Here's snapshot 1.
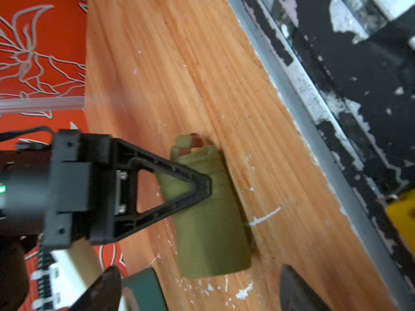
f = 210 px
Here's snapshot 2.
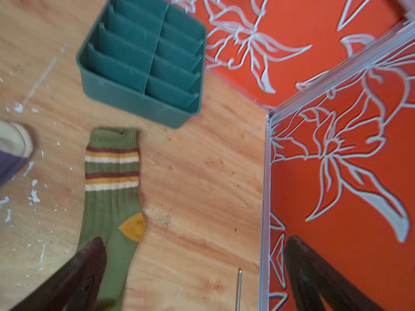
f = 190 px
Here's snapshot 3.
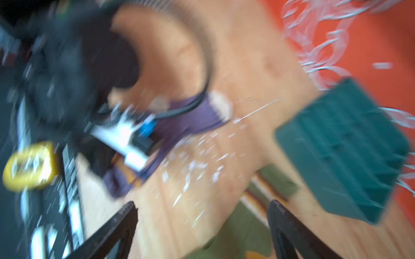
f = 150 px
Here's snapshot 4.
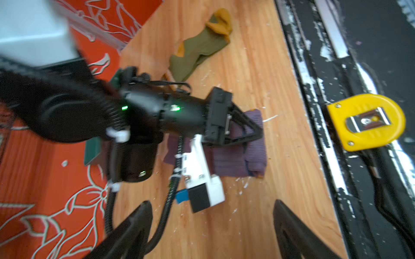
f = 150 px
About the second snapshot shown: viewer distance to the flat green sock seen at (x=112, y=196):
31.6 cm
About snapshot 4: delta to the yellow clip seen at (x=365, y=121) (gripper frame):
Right 17.2 cm, up 1.9 cm and forward 8.1 cm
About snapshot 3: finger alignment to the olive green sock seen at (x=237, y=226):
Right 6.9 cm and down 19.6 cm
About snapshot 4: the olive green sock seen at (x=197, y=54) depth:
35.5 cm
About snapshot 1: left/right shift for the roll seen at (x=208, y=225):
Right 1.1 cm
